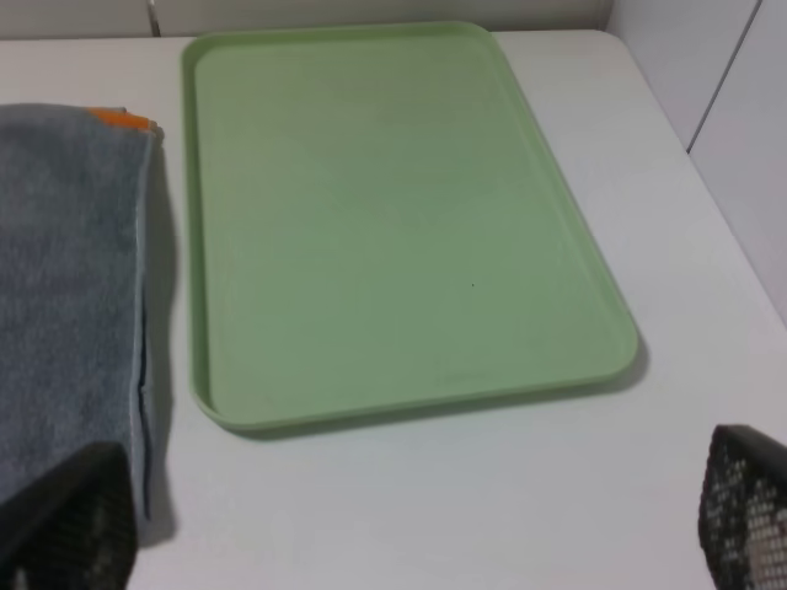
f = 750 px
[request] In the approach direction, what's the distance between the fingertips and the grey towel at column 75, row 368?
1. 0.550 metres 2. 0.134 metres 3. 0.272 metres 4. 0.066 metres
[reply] 3. 0.272 metres
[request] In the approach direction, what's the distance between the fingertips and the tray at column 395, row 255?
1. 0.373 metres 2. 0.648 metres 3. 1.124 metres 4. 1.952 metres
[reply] 1. 0.373 metres
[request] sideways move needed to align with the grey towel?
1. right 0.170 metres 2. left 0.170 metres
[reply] 2. left 0.170 metres
